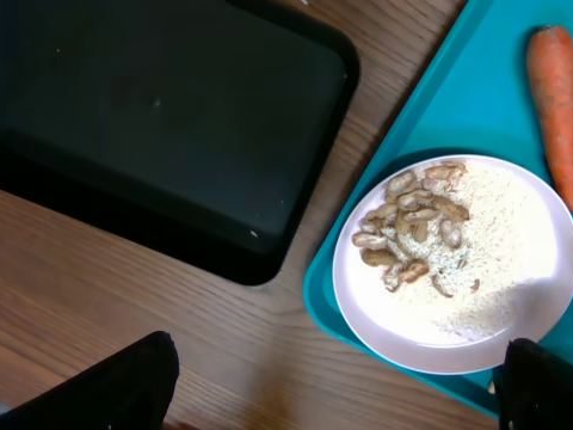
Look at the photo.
- With the camera's rightward direction counted as positive, is the sideways correction the gripper needs to line up with the carrot @ (554, 108) negative or positive? Return JSON.
- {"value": "positive"}
- Is there more horizontal room between the black tray @ (162, 120) and the right edge of the photo than between it and the left edge? Return JSON.
- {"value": "yes"}
